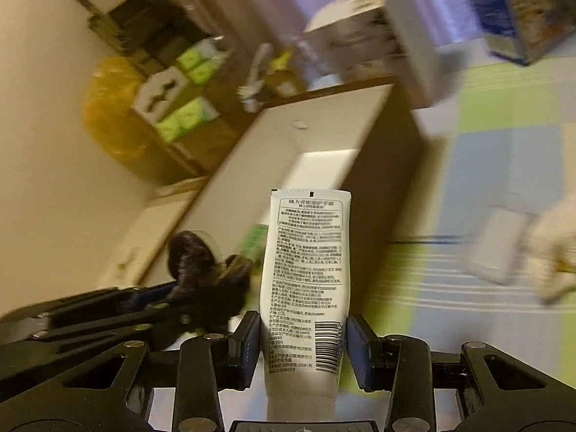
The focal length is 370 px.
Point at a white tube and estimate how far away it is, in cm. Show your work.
Pixel: (306, 267)
Opposite edges: (259, 303), (349, 306)
Apparent size = √((349 - 259)² + (306 - 303)²) = 90 px
Physical size ≈ 3.6 cm
Depth = focal length × physical size / apparent size = 370 × 3.6 / 90 = 14.8 cm
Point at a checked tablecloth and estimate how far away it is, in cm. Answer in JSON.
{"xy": [547, 131], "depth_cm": 35.0}
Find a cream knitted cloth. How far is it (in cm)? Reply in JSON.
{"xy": [572, 243], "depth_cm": 22.4}
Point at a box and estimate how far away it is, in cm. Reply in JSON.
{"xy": [329, 131], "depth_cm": 52.6}
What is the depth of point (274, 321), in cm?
14.0
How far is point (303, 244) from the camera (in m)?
0.16
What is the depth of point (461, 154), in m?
0.41
